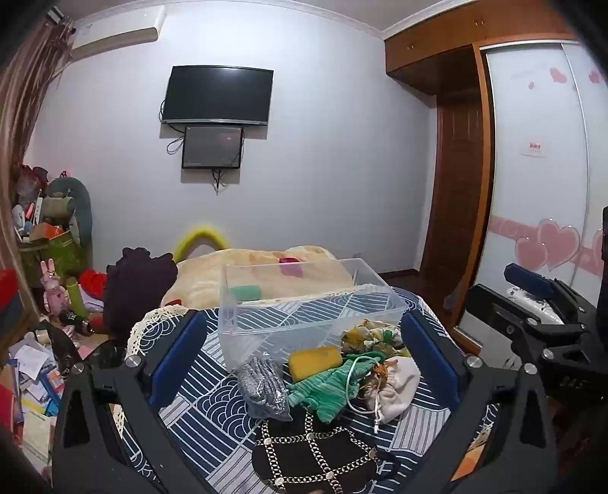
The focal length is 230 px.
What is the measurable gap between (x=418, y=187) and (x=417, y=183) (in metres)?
0.057

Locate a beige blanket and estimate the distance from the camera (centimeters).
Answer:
(266, 273), 39.4 centimeters

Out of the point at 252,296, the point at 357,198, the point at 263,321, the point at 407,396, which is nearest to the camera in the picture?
the point at 407,396

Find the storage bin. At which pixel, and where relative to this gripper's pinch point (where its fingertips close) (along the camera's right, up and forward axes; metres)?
(304,304), offset (0.001, -0.070, 0.277)

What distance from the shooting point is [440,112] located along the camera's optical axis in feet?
6.142

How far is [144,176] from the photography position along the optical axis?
1.260 m

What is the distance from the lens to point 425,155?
2.067 metres

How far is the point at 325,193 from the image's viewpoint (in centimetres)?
179.2

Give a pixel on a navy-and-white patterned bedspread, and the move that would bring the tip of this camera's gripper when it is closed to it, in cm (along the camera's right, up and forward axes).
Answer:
[213,403], offset (-10.5, -14.8, 8.1)

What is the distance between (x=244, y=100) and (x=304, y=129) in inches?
19.68

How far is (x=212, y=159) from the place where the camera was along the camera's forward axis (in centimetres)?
135.2

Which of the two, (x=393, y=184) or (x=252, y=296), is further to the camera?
(x=393, y=184)

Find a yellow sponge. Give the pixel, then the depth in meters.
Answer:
[315, 361], 0.255 meters

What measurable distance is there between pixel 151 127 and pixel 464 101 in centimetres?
268.1

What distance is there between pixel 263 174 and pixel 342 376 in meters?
1.540

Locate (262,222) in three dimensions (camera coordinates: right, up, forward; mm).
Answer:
(-303, 176, 1677)

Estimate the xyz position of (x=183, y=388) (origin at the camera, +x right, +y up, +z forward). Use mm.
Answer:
(-149, -176, 221)

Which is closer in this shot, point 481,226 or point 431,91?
point 481,226

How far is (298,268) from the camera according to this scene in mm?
408

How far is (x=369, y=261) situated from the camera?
216.9cm

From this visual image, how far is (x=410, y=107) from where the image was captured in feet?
6.065
